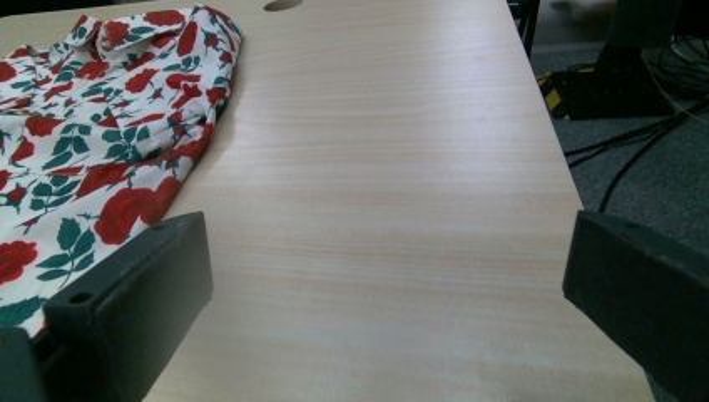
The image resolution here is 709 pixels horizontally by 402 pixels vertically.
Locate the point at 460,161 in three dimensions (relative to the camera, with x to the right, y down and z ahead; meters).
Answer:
(0.057, -0.020, 0.194)

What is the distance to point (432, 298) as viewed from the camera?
0.457 feet

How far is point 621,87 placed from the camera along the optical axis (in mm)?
1216

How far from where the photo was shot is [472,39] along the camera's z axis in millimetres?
300

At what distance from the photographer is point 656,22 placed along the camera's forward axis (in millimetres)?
1044

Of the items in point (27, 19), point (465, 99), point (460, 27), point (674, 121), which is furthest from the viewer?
point (674, 121)

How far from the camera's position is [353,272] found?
0.153 m

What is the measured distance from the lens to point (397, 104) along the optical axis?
0.795 ft

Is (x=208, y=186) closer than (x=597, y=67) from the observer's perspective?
Yes

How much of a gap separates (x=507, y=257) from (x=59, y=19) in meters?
0.716

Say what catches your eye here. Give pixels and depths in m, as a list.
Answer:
- garment (101, 118): 0.282 m

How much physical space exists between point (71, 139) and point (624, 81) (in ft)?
4.899

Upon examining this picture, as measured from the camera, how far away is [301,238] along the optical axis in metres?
0.170

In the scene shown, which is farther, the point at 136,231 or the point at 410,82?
the point at 410,82

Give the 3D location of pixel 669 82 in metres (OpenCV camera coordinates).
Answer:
(1.100, -0.407, 1.257)

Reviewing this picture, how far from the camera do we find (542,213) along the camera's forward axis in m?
0.162

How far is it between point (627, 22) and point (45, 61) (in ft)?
4.539

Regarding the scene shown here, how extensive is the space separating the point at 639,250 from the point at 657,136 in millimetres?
1373
